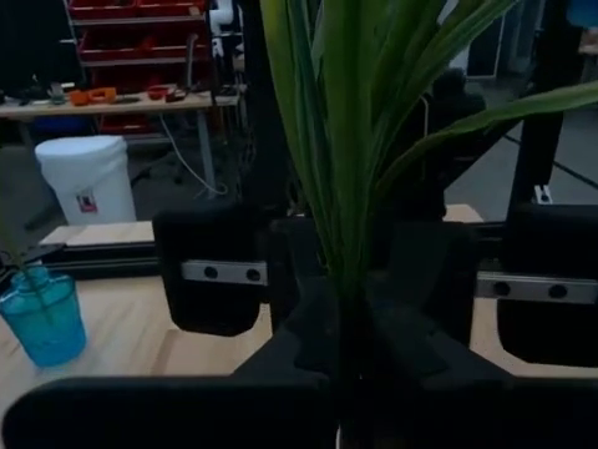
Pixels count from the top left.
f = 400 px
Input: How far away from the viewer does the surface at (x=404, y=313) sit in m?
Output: Its depth is about 0.080 metres.
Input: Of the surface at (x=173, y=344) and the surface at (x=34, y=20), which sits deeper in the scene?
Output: The surface at (x=34, y=20) is more distant.
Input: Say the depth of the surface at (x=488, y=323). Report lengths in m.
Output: About 0.438 metres.
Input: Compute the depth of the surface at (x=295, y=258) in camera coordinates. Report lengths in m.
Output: 0.143 metres.
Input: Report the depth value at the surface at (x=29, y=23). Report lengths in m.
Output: Depth: 3.449 metres.
